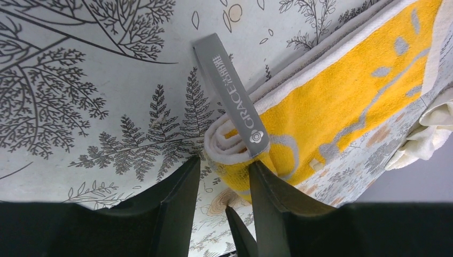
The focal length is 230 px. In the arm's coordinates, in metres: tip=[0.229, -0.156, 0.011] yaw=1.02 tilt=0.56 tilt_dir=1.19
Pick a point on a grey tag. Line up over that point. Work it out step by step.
Grey tag: at (220, 73)
Spot straight below the gripper: (223, 160)
Gap right in the image ≈ 0.000 m
Gap up in the image ≈ 0.062 m
Image right, in the arm's axes = (cos(yaw), sin(yaw)) = (cos(1.02), sin(1.02)) = (0.523, 0.852)
Image up, in the arm's axes = (-sin(yaw), cos(yaw)) = (-0.852, 0.523)
Move = gap right × image right + gap up × image up = 0.000 × (0.523, 0.852) + 0.062 × (-0.852, 0.523) = (-0.053, 0.032) m
Target = tip + move = (0.229, -0.156) + (-0.053, 0.032) = (0.176, -0.124) m
Length of the move = √((-0.053)² + 0.032²) = 0.062 m
Already lined up (within 0.02 m)? 0.062 ≥ 0.02, so no
